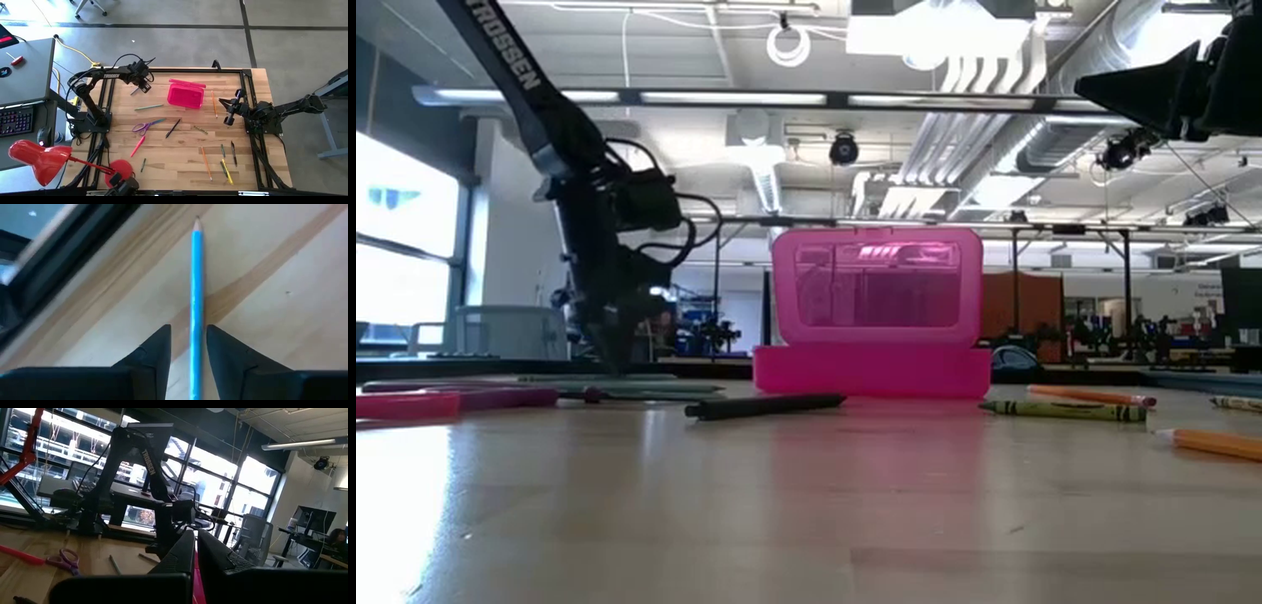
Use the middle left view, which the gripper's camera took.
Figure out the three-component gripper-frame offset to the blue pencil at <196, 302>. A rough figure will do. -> Right by 0.00 m, up by 0.02 m and forward by 0.01 m
